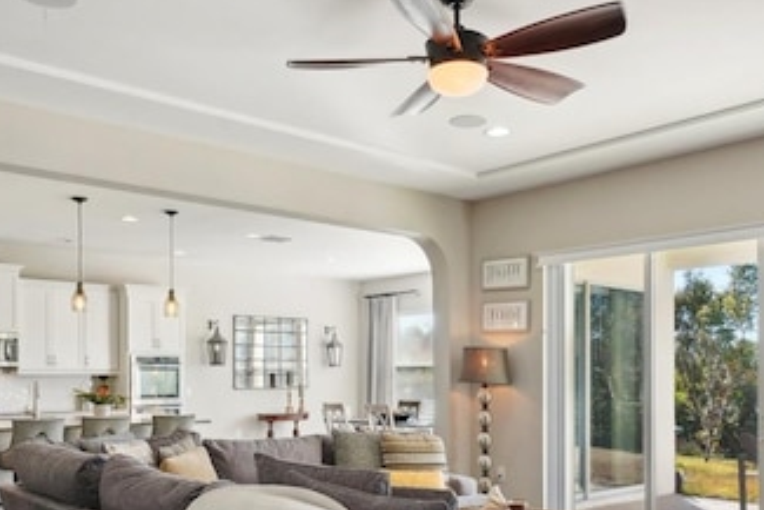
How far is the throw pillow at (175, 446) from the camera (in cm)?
534.0
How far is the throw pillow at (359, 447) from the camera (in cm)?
613.3
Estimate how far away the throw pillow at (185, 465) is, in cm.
507.6
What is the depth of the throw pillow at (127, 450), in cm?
533.2
